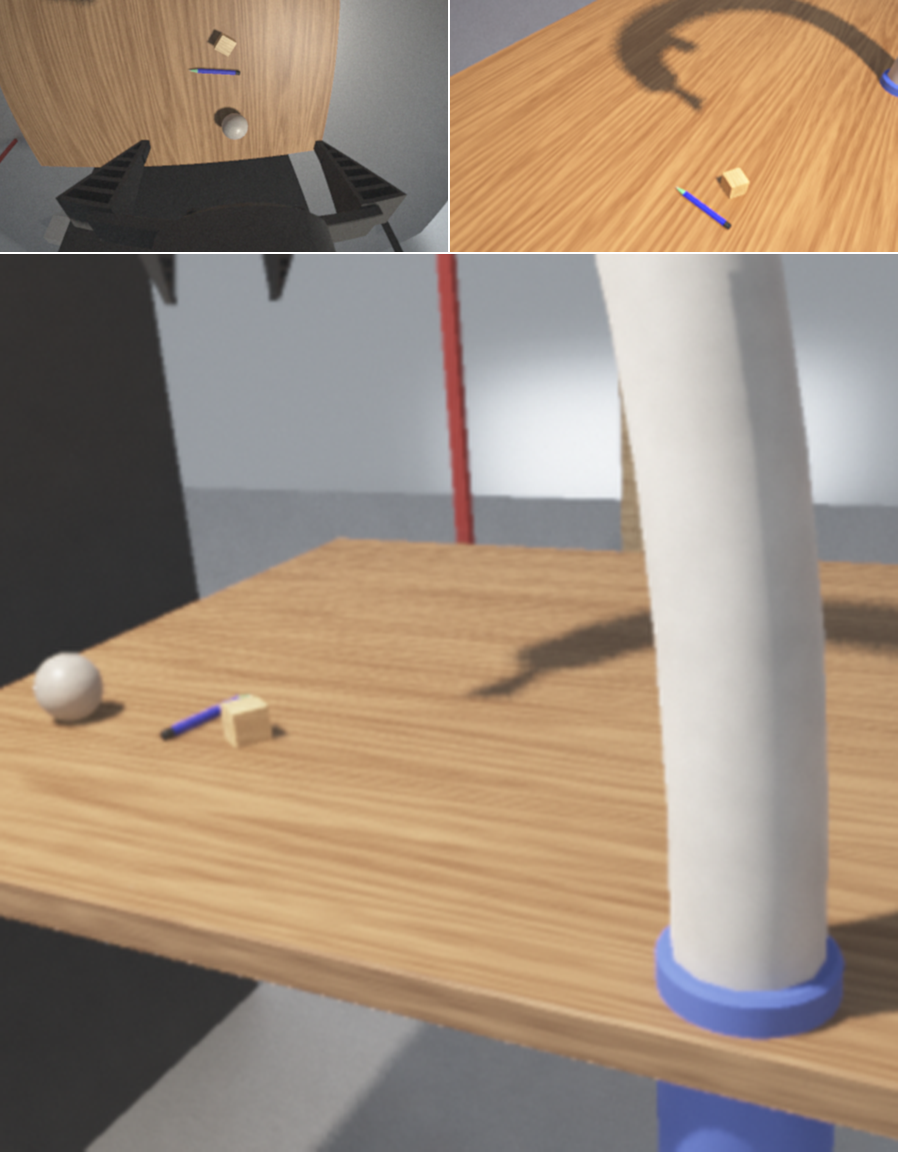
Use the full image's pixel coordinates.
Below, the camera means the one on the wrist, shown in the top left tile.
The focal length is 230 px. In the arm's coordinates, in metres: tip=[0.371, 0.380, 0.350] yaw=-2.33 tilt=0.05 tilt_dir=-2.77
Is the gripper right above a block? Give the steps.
Block: at (224, 44)
Spot straight below the gripper: (216, 30)
Error right in the image ≈ 0.014 m
Error up in the image ≈ -0.020 m
Image right, in the arm's axes = (cos(yaw), sin(yaw)) = (cos(-2.33), sin(-2.33)) = (-0.688, -0.725)
Image up, in the arm's axes = (-sin(yaw), cos(yaw)) = (0.725, -0.688)
Move = error right * image right + error up * image up = 0.014 * (-0.688, -0.725) + (-0.020) * (0.725, -0.688) = (-0.024, 0.004) m
Target = tip + move = (0.371, 0.380) + (-0.024, 0.004) = (0.347, 0.384) m
Distance to move = sqrt((-0.024)^2 + 0.004^2) = 0.024 m
Lined up (within 0.02 m)? 0.024 >= 0.02, so no
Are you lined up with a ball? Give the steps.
Ball: at (234, 126)
Spot straight below the gripper: (216, 30)
Error right in the image ≈ 0.036 m
Error up in the image ≈ -0.181 m
Image right, in the arm's axes = (cos(yaw), sin(yaw)) = (cos(-2.33), sin(-2.33)) = (-0.688, -0.725)
Image up, in the arm's axes = (-sin(yaw), cos(yaw)) = (0.725, -0.688)
Move = error right * image right + error up * image up = 0.036 * (-0.688, -0.725) + (-0.181) * (0.725, -0.688) = (-0.156, 0.098) m
Target = tip + move = (0.371, 0.380) + (-0.156, 0.098) = (0.215, 0.478) m
Distance to move = sqrt((-0.156)^2 + 0.098^2) = 0.184 m
Lined up (within 0.02 m)? 0.184 >= 0.02, so no
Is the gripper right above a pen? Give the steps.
Pen: at (216, 72)
Spot straight below the gripper: (216, 30)
Error right in the image ≈ 0.000 m
Error up in the image ≈ -0.081 m
Image right, in the arm's axes = (cos(yaw), sin(yaw)) = (cos(-2.33), sin(-2.33)) = (-0.688, -0.725)
Image up, in the arm's axes = (-sin(yaw), cos(yaw)) = (0.725, -0.688)
Move = error right * image right + error up * image up = 0.000 * (-0.688, -0.725) + (-0.081) * (0.725, -0.688) = (-0.059, 0.056) m
Target = tip + move = (0.371, 0.380) + (-0.059, 0.056) = (0.312, 0.436) m
Distance to move = sqrt((-0.059)^2 + 0.056^2) = 0.081 m
Lined up (within 0.02 m)? 0.081 >= 0.02, so no
